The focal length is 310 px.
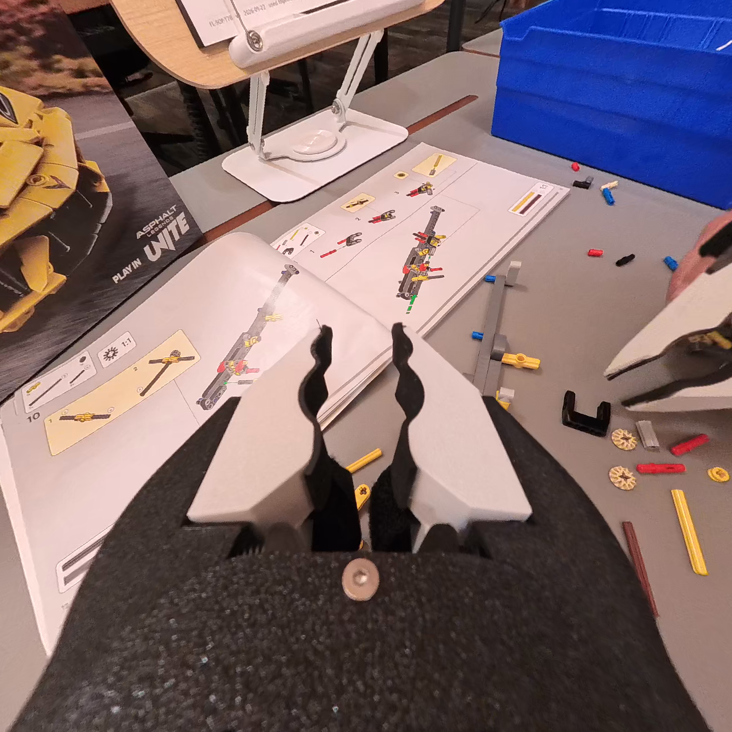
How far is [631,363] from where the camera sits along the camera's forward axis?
167 mm

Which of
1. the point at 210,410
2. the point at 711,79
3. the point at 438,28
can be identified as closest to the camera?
the point at 210,410

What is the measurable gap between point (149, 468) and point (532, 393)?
0.263m

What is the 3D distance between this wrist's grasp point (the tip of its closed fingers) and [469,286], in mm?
150

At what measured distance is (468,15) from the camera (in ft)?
9.555

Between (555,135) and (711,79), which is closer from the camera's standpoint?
(711,79)

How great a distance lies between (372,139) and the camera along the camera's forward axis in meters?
0.420

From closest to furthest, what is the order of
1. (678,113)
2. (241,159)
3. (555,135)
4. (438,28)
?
(678,113) → (555,135) → (241,159) → (438,28)

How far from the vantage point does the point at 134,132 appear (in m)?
0.253

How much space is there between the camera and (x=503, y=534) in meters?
0.060

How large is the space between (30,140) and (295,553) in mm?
320

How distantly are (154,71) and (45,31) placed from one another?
3.437 meters

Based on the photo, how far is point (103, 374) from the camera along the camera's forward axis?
24.9 centimetres

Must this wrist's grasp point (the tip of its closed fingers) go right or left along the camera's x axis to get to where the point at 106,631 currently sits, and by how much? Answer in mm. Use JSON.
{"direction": "left", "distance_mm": 40}

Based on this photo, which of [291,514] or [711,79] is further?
[711,79]

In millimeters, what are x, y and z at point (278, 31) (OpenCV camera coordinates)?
(-69, -263, 241)

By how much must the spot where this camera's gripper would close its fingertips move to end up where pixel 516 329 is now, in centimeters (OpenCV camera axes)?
(11.7, -1.4, 8.7)

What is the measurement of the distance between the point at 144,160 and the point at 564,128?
425 mm

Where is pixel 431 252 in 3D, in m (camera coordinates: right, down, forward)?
(0.061, -0.107, 0.289)

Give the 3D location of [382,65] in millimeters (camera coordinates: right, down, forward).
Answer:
(100, -1864, 1904)

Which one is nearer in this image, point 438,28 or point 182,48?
point 182,48

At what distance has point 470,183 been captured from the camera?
34.3cm

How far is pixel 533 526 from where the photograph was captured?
6.2 centimetres

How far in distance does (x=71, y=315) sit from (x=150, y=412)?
12.2 centimetres

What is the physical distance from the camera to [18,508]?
0.652ft

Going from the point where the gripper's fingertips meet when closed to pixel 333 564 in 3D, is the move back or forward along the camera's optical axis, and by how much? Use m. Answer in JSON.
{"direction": "back", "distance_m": 0.101}

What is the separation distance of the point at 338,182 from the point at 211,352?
26.8cm
